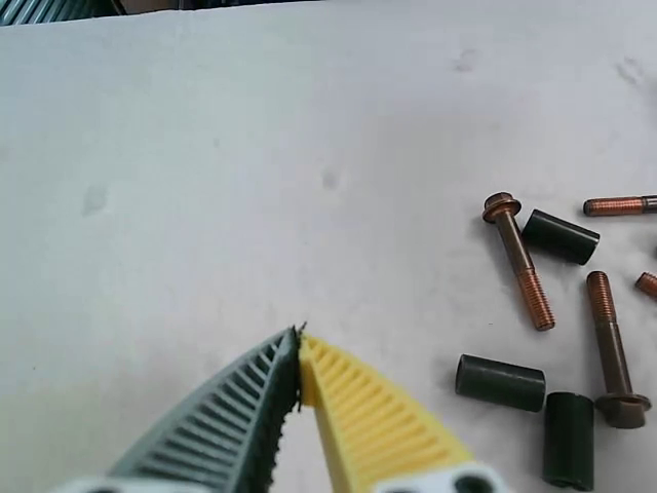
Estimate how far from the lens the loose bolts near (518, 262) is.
roughly 0.233 meters
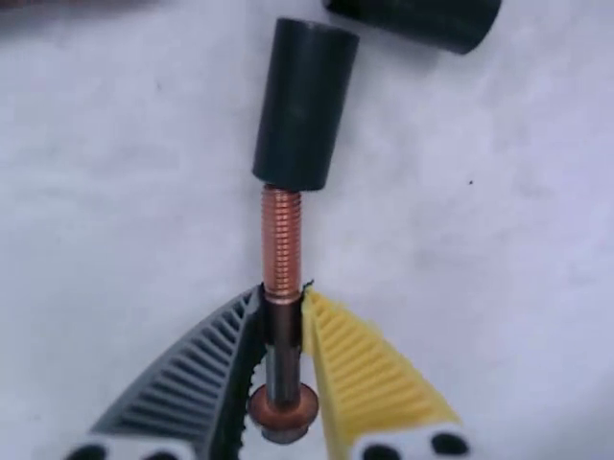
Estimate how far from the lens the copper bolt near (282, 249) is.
roughly 0.106 meters
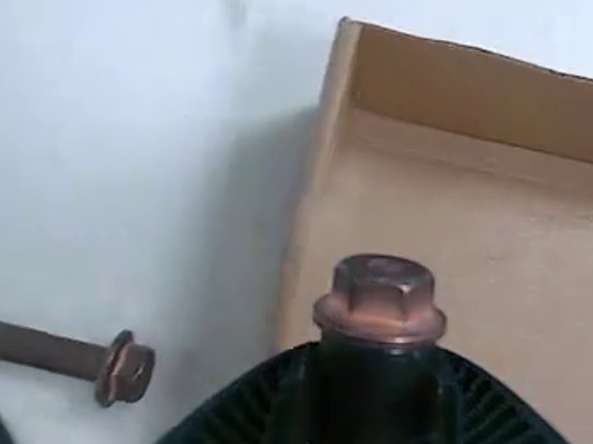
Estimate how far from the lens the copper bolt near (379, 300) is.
roughly 0.112 meters
